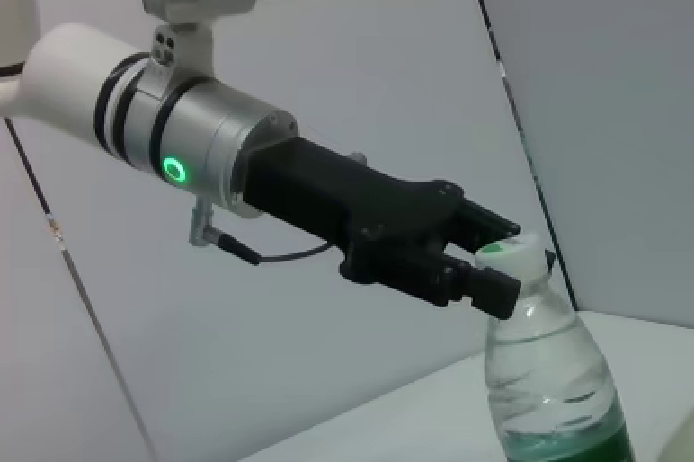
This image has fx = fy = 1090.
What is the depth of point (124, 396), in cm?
88.9
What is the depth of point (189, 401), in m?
0.911
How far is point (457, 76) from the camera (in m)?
0.953
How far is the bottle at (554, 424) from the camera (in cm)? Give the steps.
Physical size: about 6.1 cm
Edge pixels: (500, 441), (621, 405)
Size in pixels = sqrt((621 - 500)^2 + (441 - 405)^2) = 126 px
Distance = focal length * physical size / size in pixels = 1090 * 6.1 / 126 = 52.8 cm
